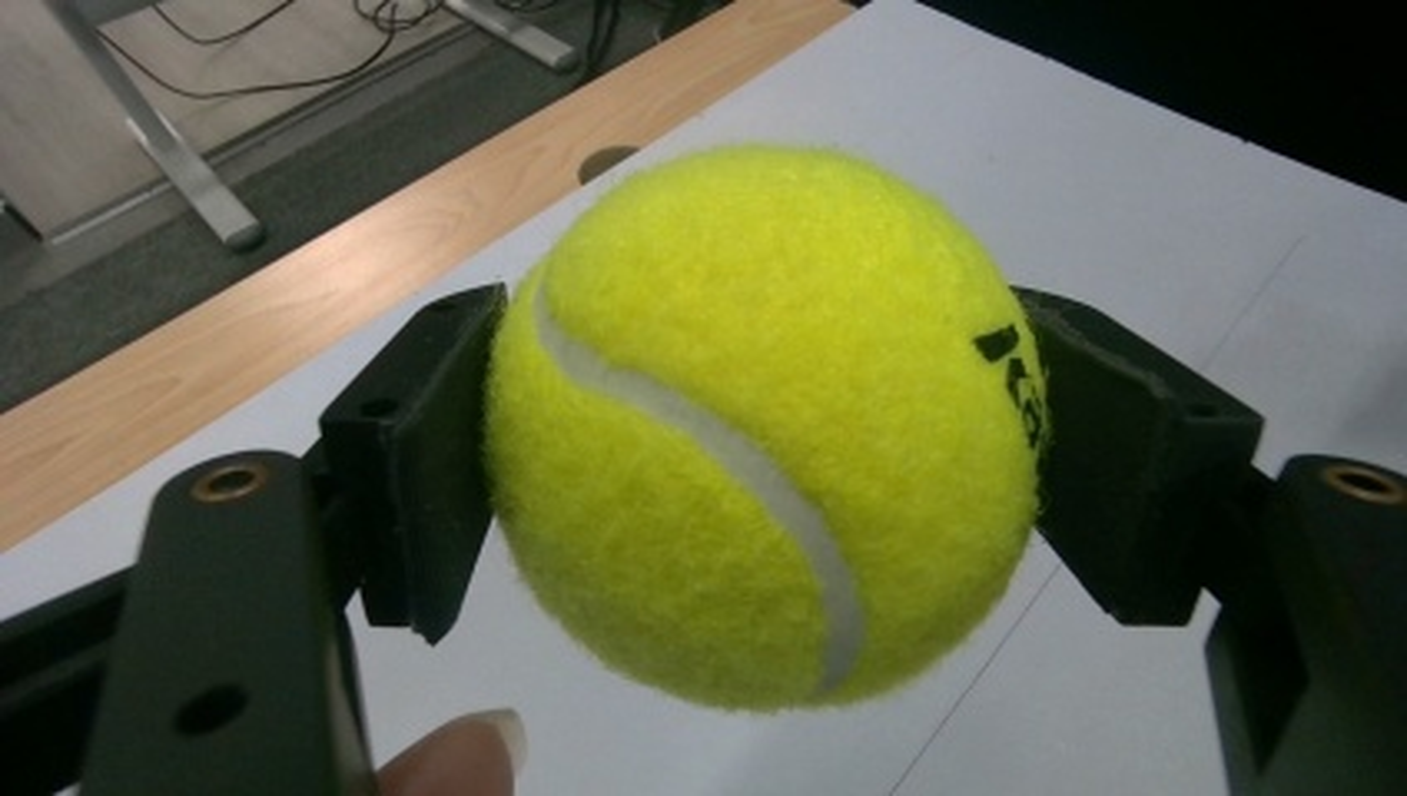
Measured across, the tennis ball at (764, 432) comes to 6.7 cm.
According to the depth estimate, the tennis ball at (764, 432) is 7.2 cm from the camera.
